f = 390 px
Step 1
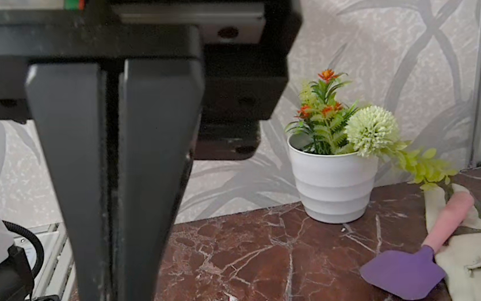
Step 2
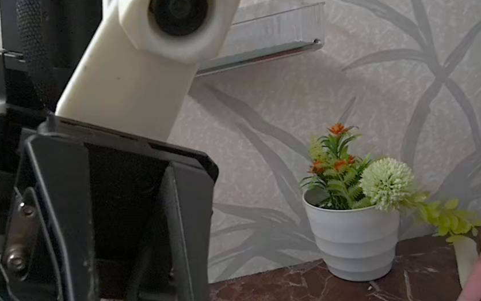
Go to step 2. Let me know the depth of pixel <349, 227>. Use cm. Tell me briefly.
Estimated at 56.6cm.
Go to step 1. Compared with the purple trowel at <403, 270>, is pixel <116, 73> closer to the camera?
Yes
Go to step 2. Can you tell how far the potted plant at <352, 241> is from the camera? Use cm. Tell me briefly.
Close to 57.5cm.
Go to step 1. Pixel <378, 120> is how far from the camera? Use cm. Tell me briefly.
Close to 54.5cm.
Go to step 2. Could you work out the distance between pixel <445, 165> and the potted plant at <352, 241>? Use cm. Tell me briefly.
Roughly 28.7cm.
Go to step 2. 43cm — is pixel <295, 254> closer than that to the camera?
No
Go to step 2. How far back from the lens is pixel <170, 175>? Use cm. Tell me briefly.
Depth: 15.1cm.
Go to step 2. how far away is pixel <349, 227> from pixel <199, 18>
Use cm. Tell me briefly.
My estimate is 47.8cm.
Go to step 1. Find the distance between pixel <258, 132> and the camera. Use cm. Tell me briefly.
Looks like 15.0cm.
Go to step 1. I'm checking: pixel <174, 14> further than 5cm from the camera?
Yes
